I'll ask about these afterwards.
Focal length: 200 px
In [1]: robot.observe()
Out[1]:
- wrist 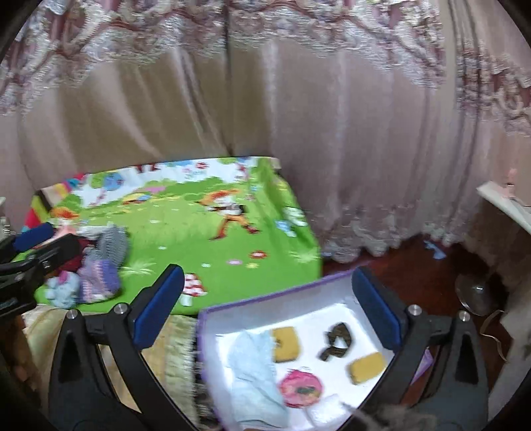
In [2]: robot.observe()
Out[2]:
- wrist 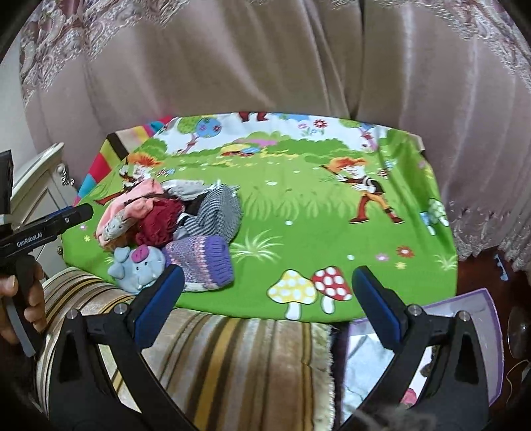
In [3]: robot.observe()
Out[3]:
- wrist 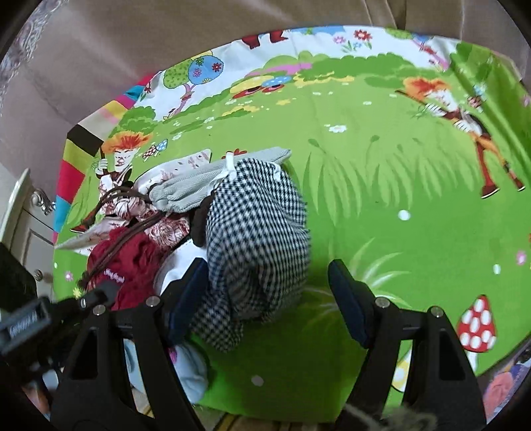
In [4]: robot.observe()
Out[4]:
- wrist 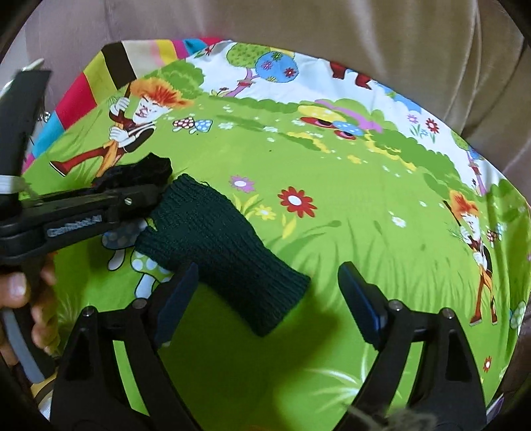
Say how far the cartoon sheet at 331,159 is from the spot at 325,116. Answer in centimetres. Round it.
about 12 centimetres
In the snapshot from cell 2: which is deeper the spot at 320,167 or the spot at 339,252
the spot at 320,167
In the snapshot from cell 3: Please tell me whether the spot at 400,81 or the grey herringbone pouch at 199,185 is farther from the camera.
the spot at 400,81
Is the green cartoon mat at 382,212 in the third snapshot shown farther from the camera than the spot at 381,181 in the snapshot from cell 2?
no
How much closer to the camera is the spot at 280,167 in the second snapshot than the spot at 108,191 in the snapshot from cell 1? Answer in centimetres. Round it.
15 centimetres
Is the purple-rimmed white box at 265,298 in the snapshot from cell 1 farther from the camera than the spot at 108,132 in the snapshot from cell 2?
no
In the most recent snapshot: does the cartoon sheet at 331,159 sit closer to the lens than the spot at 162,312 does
no
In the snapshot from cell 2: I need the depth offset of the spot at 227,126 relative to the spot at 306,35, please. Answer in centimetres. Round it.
about 26 centimetres
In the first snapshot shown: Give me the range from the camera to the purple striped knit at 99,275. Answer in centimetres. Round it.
about 25 centimetres
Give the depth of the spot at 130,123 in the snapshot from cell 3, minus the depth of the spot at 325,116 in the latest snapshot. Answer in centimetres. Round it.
5 centimetres
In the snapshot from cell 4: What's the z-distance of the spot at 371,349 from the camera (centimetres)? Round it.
about 12 centimetres
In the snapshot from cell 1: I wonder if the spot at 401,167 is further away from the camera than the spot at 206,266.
yes
